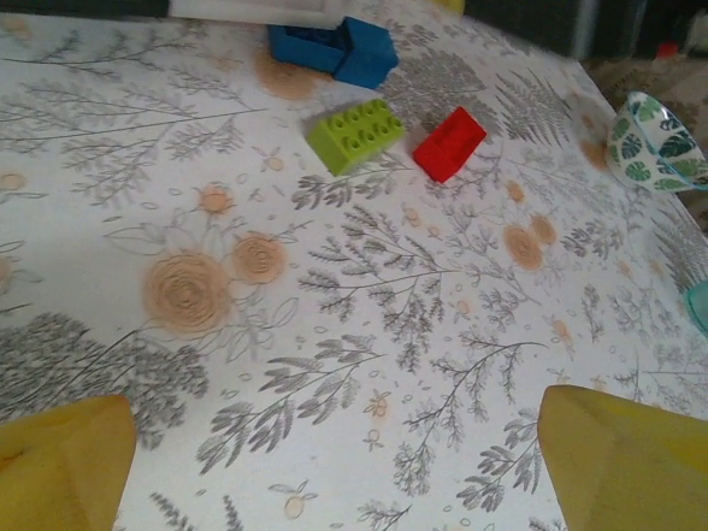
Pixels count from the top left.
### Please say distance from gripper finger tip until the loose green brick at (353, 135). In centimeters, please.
22.4 centimeters away.

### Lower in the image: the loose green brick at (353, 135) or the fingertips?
In the image, the fingertips appear lower than the loose green brick at (353, 135).

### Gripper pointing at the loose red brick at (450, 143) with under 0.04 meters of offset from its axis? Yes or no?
No.

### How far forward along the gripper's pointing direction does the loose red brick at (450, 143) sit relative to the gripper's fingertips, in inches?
Estimated 10.5 inches.

